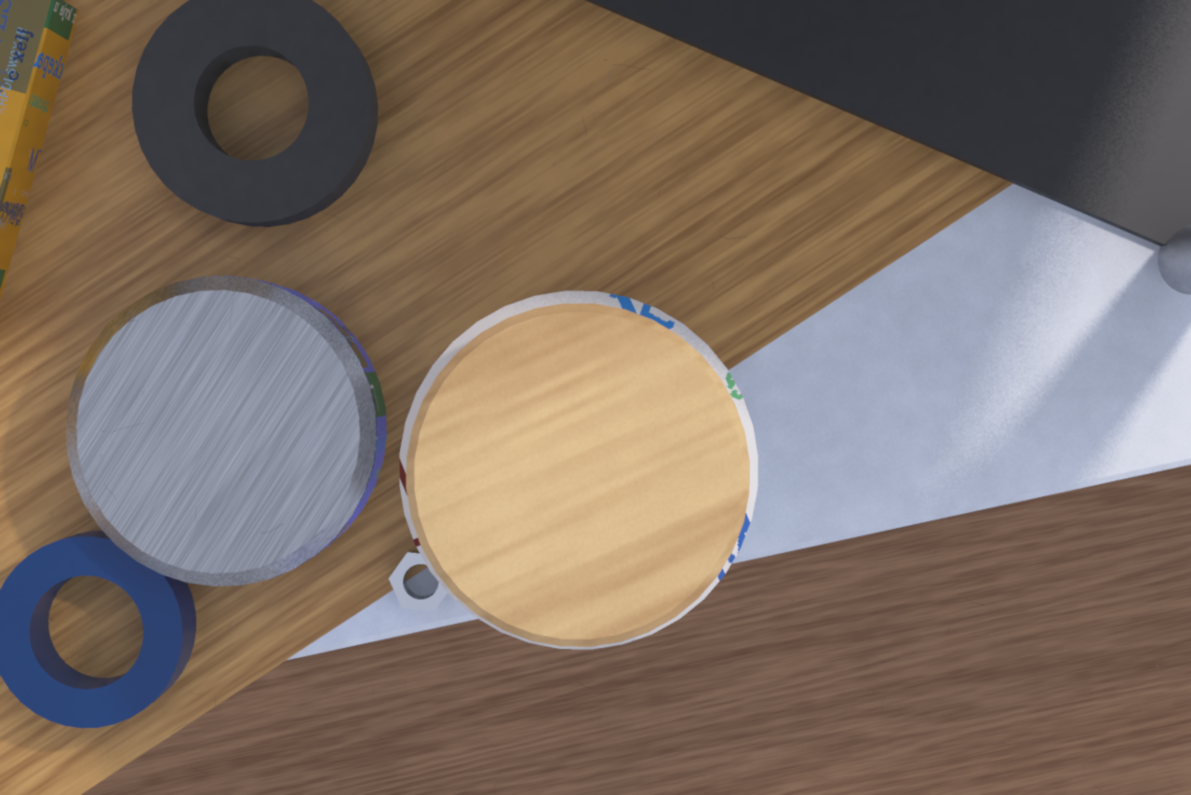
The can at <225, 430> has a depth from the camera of 521 mm.
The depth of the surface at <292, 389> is 521 mm.
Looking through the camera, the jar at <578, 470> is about 424 mm away.
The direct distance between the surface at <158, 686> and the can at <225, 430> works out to 77 mm.
